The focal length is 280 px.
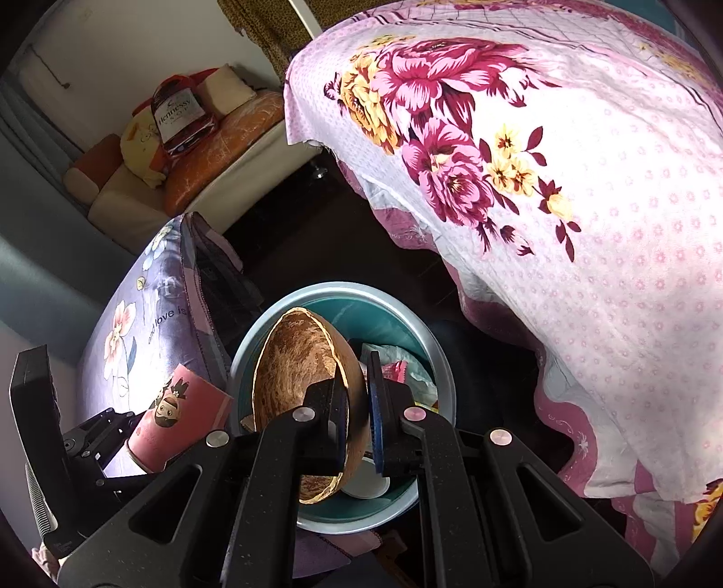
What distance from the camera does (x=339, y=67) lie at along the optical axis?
28.1 cm

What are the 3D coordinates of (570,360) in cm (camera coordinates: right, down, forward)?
(17.0, 5.5, 16.8)

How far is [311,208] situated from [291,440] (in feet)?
3.638

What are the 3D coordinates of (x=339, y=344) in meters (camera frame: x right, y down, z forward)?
(-0.008, 0.023, 0.119)

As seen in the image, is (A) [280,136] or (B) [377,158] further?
(A) [280,136]

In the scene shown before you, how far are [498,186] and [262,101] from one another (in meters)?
1.103

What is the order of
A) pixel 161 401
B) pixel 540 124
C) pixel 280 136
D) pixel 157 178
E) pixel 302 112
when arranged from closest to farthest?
1. pixel 540 124
2. pixel 161 401
3. pixel 302 112
4. pixel 280 136
5. pixel 157 178

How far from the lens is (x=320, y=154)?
111.5cm

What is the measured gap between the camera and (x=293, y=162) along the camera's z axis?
993 millimetres

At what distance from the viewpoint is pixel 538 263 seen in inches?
7.01

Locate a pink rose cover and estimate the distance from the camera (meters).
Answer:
[565, 180], 0.117 meters

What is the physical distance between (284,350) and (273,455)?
10.4 cm

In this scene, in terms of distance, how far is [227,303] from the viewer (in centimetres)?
65.9

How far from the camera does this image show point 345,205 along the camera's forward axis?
102.4cm

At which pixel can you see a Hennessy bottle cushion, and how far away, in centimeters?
(181, 112), 84.6 centimeters

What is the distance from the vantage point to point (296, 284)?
950 millimetres

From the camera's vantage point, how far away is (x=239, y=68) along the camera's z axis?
1.021 metres

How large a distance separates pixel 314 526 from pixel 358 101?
43.1 cm

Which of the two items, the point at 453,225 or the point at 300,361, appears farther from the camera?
the point at 453,225

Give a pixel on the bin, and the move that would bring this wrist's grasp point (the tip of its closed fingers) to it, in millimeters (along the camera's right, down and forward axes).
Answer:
(407, 325), offset (39, -9, 91)
